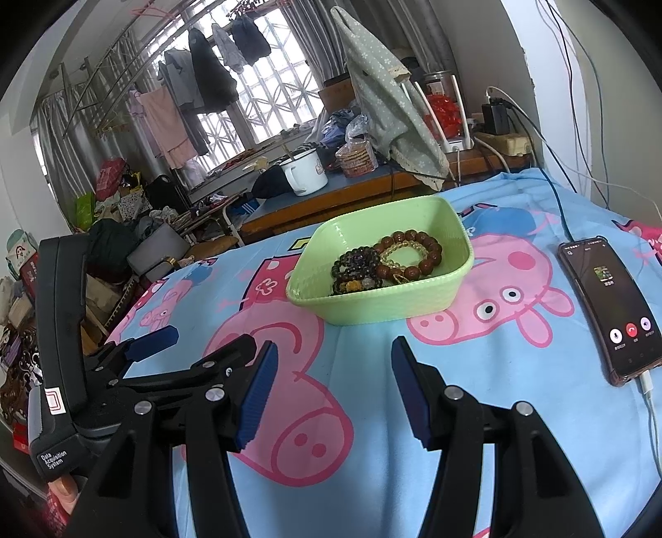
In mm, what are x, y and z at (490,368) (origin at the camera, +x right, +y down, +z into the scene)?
(115, 64, 153)

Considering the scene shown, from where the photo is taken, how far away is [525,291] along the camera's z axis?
0.185 meters

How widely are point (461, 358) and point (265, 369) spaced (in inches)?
5.80

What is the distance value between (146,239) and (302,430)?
191.6 centimetres

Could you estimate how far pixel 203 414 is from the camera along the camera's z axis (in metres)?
0.063

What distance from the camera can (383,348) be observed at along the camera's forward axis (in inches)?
8.24

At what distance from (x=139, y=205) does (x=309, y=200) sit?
7.583 ft

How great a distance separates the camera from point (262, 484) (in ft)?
0.473

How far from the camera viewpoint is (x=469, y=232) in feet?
0.948

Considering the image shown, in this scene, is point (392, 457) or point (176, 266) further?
point (176, 266)

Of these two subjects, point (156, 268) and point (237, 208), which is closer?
point (156, 268)

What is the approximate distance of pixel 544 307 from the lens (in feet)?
0.536

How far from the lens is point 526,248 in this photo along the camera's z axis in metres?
0.222

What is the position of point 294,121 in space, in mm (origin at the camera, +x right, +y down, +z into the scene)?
(-313, -1288, 1727)

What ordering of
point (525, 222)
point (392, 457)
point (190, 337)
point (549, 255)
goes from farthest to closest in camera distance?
point (190, 337), point (525, 222), point (549, 255), point (392, 457)

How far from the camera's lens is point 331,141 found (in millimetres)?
1007

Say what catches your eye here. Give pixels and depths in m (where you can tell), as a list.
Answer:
- beaded bracelets (385, 265)
- green basket (372, 308): 0.210 m
- smartphone (612, 306)

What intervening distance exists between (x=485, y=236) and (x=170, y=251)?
6.450ft
